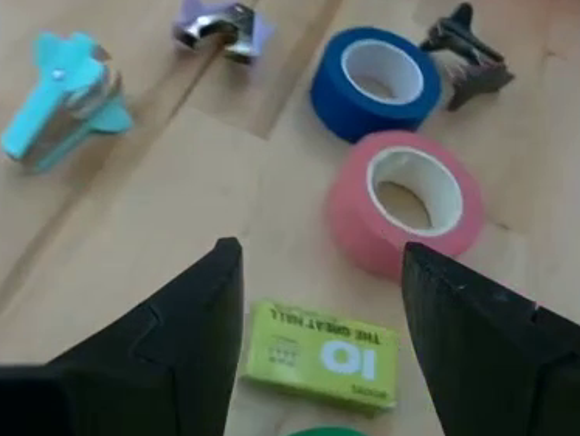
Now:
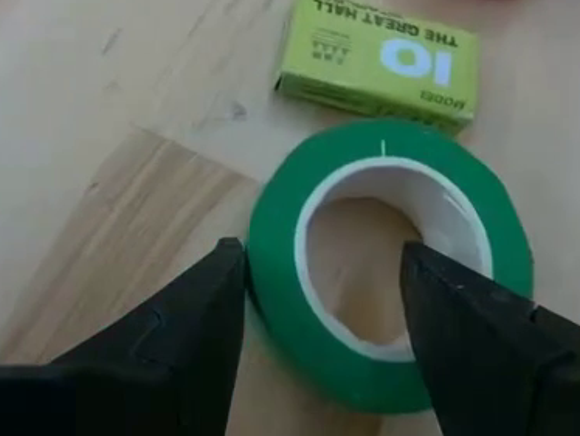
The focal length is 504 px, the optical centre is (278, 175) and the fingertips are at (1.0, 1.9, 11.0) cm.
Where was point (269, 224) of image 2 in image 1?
out of view
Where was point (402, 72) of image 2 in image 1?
[338, 370]
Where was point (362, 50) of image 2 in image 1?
[307, 353]
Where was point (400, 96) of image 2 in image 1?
[337, 391]
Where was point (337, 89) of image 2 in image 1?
[289, 387]
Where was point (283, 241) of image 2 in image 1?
out of view
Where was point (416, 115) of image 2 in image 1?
[349, 404]
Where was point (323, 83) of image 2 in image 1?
[278, 382]
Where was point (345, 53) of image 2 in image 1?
[294, 357]
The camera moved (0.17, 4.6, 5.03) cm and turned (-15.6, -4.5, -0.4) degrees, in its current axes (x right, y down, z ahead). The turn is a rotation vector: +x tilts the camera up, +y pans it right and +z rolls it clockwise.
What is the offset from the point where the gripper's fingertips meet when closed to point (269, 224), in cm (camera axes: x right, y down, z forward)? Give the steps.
Match in image 1: out of view, so can't triangulate
Estimated depth ≈ 10.8 cm
Right of the camera = (x − centre x) × depth / focal length = (269 − 278) × 10.8 / 504 = -0.2 cm
Down from the camera = (y − centre y) × depth / focal length = (224 − 175) × 10.8 / 504 = 1.1 cm
Offset = (right, down, depth) − fingertips = (-0.2, 1.1, 10.8) − (1.0, 1.9, 11.0) = (-1.2, -0.8, -0.2) cm
Would closing now pinch that exact spot? yes
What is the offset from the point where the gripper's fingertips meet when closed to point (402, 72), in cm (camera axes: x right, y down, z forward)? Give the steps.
Match in image 1: (338, 370)
Lens distortion: small
Without the rotation = (338, 370) rotated by (15.6, 4.5, 0.4) degrees = (373, 226)
Shift in y = 226 − 72 = 154 px
Pixels from centre = 226 − 175 = 51 px
Depth = (focal length × move down − pixels from centre × move ahead) / shift = (504 × 4.6 − 51 × 5.03) / 154 = (2318.4 − 256.53) / 154 = 2061.87 / 154 = 13.4 cm
Right of the camera = (x − centre x) × depth / focal length = (402 − 278) × 13.4 / 504 = 3.3 cm
Down from the camera = (y − centre y) × depth / focal length = (72 − 175) × 13.4 / 504 = -2.7 cm
Offset = (right, down, depth) − fingertips = (3.3, -2.7, 13.4) − (1.0, 1.9, 11.0) = (2.3, -4.6, 2.4) cm
Would closing now pinch that exact spot? no
